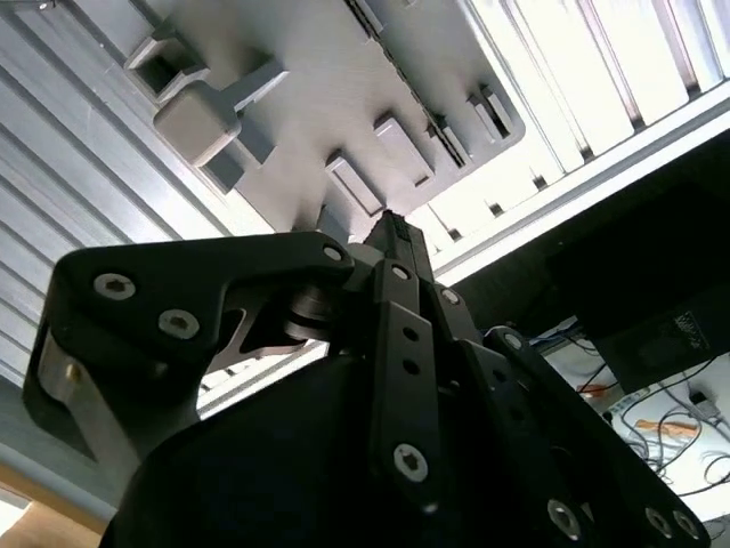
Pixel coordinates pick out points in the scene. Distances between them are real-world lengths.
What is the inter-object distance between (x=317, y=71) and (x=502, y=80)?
0.13m

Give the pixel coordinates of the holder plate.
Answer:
(332, 93)

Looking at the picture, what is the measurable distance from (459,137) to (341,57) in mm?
103

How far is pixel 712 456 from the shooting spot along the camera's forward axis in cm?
153.0

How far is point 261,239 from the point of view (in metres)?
0.11

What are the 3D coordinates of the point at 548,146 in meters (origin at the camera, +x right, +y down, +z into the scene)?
(0.142, -0.095, 0.348)

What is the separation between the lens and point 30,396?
0.280ft

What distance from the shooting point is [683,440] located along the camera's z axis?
1.50 metres

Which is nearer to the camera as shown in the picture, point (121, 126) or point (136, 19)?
point (136, 19)

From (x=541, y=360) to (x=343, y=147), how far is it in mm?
261

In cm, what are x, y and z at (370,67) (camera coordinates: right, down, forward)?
(0.4, -14.1, 31.5)

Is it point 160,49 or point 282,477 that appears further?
point 160,49

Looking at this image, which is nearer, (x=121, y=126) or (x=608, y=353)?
(x=121, y=126)

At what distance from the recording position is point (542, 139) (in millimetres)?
345

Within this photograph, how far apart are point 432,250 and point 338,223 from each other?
0.289ft

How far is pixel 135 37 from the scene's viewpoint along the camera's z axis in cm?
31.6

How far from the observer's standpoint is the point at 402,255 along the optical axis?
14.3cm

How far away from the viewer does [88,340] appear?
7.2cm
